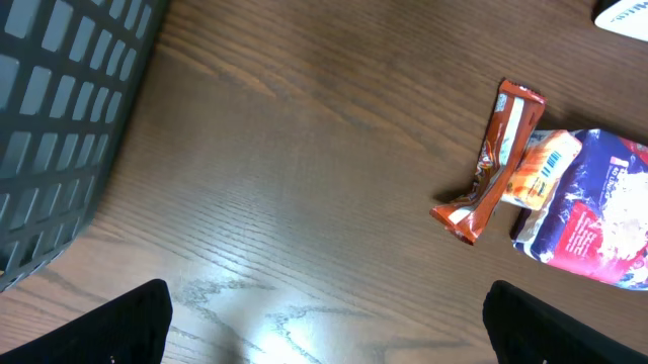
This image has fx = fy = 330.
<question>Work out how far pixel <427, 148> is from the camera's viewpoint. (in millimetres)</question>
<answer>342 millimetres</answer>
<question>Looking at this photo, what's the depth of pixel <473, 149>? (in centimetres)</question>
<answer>34.6 centimetres</answer>
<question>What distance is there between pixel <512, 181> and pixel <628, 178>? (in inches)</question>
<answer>3.8 inches</answer>
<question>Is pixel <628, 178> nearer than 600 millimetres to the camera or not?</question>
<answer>Yes</answer>
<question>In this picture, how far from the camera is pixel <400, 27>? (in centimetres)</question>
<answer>32.9 centimetres</answer>
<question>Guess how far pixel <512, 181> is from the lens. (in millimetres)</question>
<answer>311 millimetres</answer>
